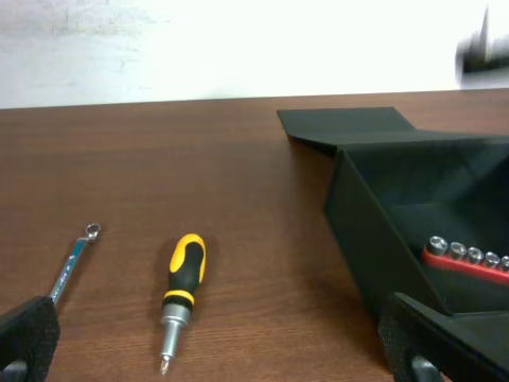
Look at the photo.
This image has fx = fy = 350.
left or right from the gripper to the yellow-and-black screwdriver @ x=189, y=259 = left
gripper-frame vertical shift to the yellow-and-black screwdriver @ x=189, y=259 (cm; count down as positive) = 10.7
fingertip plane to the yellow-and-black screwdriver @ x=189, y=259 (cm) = 16.6
